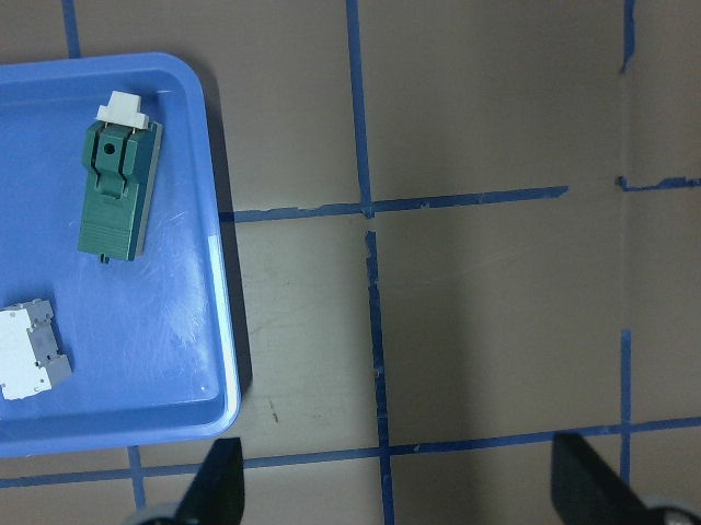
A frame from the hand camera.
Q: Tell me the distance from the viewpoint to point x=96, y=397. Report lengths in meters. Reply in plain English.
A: From where the picture was taken, point x=96, y=397 is about 0.476 m away.
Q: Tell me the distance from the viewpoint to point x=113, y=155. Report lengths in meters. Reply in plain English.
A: From where the picture was taken, point x=113, y=155 is about 0.398 m away.
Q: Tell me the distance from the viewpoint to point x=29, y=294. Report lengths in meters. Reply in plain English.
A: From where the picture was taken, point x=29, y=294 is about 0.459 m away.
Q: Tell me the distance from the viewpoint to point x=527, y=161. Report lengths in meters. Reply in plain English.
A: From where the picture was taken, point x=527, y=161 is about 0.460 m away.
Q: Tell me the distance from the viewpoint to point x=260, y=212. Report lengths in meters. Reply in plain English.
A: From where the picture was taken, point x=260, y=212 is about 0.457 m away.
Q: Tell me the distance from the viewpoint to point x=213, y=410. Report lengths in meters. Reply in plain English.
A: From where the picture was taken, point x=213, y=410 is about 0.465 m away.
